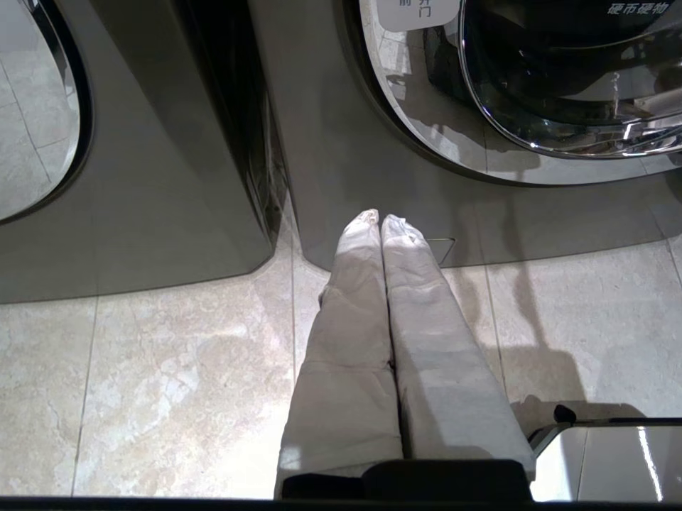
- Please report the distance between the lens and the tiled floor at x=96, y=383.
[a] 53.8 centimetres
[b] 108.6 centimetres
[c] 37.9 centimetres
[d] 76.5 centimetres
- [d]
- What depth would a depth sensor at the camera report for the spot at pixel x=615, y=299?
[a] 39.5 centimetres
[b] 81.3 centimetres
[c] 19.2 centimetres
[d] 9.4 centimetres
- [b]
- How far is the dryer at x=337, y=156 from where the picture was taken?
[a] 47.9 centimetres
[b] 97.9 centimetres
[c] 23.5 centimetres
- [a]
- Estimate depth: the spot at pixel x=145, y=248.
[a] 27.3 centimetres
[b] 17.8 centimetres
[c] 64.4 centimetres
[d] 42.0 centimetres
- [c]
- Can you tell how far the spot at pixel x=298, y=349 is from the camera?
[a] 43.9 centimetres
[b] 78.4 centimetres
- [b]
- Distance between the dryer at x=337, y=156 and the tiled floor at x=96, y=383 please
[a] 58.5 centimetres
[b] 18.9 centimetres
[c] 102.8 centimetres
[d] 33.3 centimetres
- [a]
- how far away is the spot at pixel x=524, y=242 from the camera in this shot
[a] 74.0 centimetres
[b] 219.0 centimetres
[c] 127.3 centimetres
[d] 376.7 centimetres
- [a]
